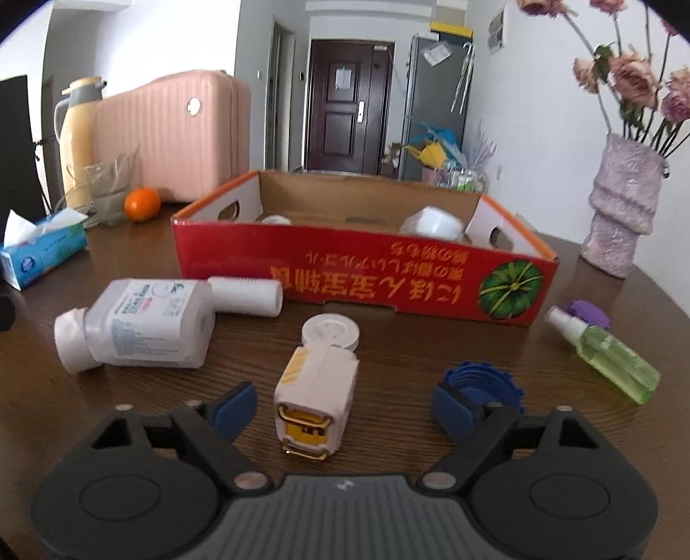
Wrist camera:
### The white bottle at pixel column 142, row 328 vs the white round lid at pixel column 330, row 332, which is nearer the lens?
The white bottle.

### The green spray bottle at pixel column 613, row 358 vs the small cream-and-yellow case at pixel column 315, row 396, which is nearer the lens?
The small cream-and-yellow case.

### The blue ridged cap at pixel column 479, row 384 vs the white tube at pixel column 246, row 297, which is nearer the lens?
The blue ridged cap.

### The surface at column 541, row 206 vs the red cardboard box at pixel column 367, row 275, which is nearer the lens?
The red cardboard box at pixel column 367, row 275.

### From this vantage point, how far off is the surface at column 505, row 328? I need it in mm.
~261 mm.

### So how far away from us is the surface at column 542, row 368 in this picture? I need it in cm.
~22.0 cm.

